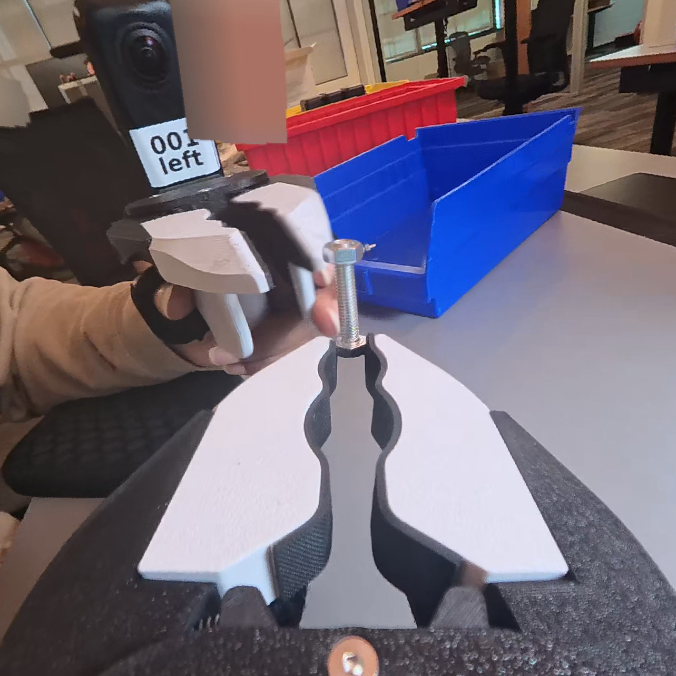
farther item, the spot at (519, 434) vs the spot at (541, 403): the spot at (541, 403)
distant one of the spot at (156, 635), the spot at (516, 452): the spot at (516, 452)
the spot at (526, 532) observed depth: 66 mm
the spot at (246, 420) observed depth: 92 mm
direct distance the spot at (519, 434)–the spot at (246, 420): 58 mm
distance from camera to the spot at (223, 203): 212 mm
